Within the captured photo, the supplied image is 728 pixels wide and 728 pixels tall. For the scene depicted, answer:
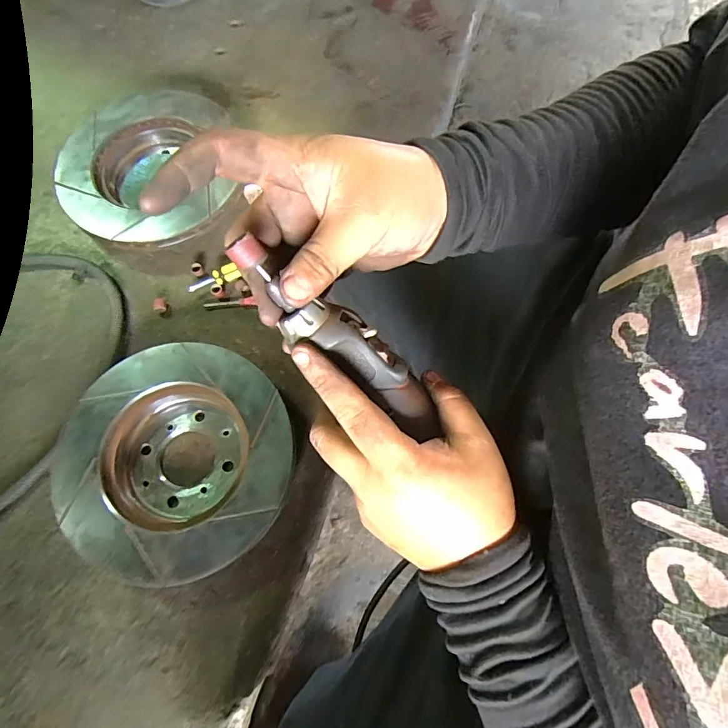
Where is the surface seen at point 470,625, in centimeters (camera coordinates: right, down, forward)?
(5.3, 13.0, 21.8)

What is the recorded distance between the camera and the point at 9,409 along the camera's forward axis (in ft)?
1.79

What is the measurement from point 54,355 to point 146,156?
0.32 metres

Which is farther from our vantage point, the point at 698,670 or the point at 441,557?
the point at 441,557

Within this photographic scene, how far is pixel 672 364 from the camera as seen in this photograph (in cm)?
15.1

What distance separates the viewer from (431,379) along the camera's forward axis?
26.0 cm

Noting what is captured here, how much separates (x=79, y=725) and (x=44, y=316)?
18.62 inches

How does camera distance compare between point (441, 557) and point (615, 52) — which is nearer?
point (441, 557)

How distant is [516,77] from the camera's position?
1.04 meters

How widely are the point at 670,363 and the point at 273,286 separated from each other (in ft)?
0.54

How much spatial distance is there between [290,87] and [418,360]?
568mm

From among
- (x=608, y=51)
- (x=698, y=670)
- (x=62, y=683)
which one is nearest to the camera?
(x=698, y=670)

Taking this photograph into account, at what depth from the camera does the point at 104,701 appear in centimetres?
44.6

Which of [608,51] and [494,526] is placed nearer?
[494,526]

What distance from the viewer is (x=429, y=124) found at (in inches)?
27.12

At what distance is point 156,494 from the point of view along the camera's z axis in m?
0.50

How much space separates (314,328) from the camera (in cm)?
21.1

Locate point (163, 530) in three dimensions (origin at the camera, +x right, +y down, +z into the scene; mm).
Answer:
(-209, 174, 459)

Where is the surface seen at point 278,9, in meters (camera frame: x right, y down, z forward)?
(-0.153, -0.629, 0.779)

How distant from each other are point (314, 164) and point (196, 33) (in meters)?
0.78

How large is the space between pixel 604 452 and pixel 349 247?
0.14 meters

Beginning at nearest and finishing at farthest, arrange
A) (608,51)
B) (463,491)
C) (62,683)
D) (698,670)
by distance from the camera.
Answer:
(698,670), (463,491), (62,683), (608,51)

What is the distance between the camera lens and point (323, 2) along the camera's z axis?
2.538 feet
